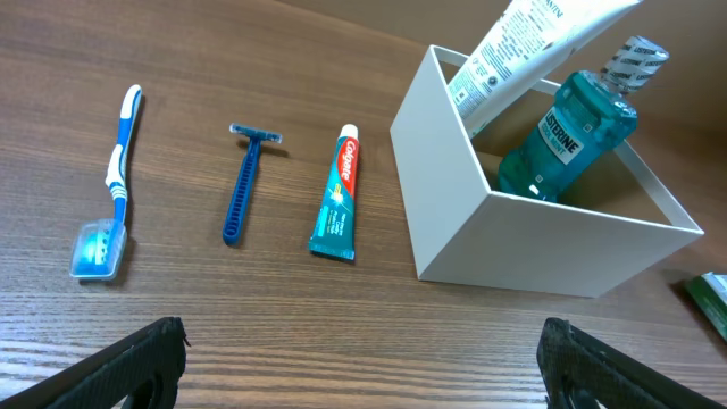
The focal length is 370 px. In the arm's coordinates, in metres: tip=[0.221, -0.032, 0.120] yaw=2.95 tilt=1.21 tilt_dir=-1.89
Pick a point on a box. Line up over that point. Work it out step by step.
Box: pixel (495, 239)
Spot straight below the gripper: below the image
Error right in the image ≈ 0.118 m
Error up in the image ≈ 0.111 m
Image right, in the arm's axes = (cos(yaw), sin(yaw)) = (cos(2.95), sin(2.95)) = (-0.982, 0.190)
Image up, in the arm's axes = (-sin(yaw), cos(yaw)) = (-0.190, -0.982)
Move = error right · image right + error up · image up = 0.118 · (-0.982, 0.190) + 0.111 · (-0.190, -0.982) = (-0.137, -0.087) m
Target = tip + move = (0.221, -0.032) + (-0.137, -0.087) = (0.084, -0.119) m
Length of the move = √((-0.137)² + (-0.087)²) = 0.162 m
Lined up before moving (within 0.02 m)? 0.162 ≥ 0.02, so no
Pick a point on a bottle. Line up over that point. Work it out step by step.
Bottle: pixel (588, 120)
Spot straight below the gripper: below the image
Error right in the image ≈ 0.206 m
Error up in the image ≈ 0.220 m
Image right, in the arm's axes = (cos(yaw), sin(yaw)) = (cos(2.95), sin(2.95)) = (-0.982, 0.190)
Image up, in the arm's axes = (-sin(yaw), cos(yaw)) = (-0.190, -0.982)
Move = error right · image right + error up · image up = 0.206 · (-0.982, 0.190) + 0.220 · (-0.190, -0.982) = (-0.244, -0.177) m
Target = tip + move = (0.221, -0.032) + (-0.244, -0.177) = (-0.023, -0.209) m
Length of the move = √((-0.244)² + (-0.177)²) = 0.301 m
Lined up before moving (within 0.02 m)? 0.301 ≥ 0.02, so no
